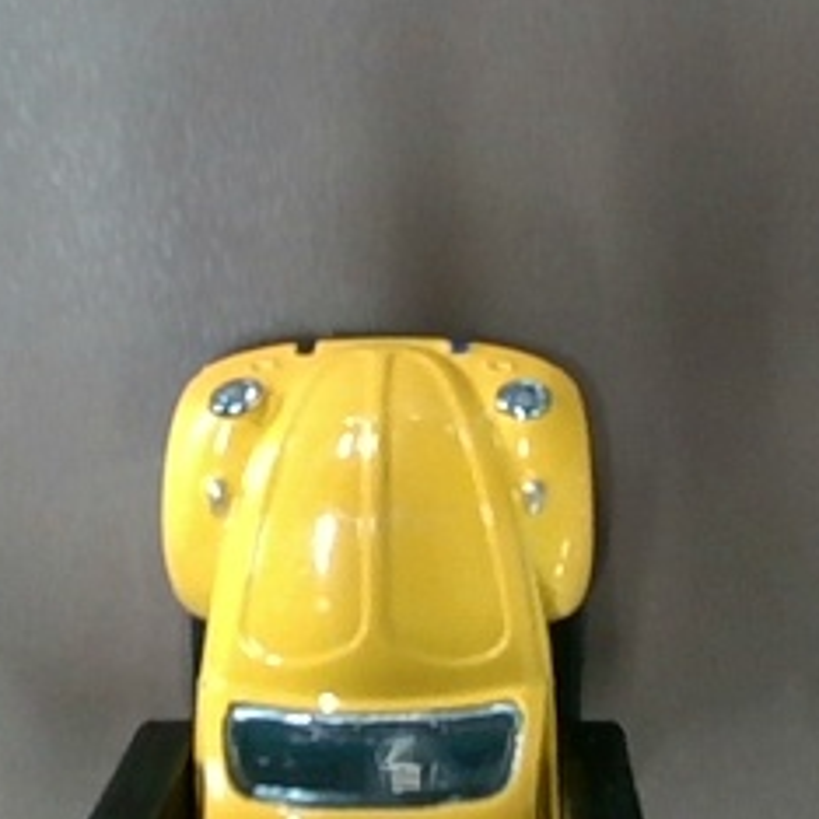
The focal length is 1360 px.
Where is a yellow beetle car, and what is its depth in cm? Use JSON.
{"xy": [376, 495], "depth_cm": 13.2}
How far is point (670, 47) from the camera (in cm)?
15.1
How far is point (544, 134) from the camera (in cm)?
15.2
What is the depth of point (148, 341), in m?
0.154
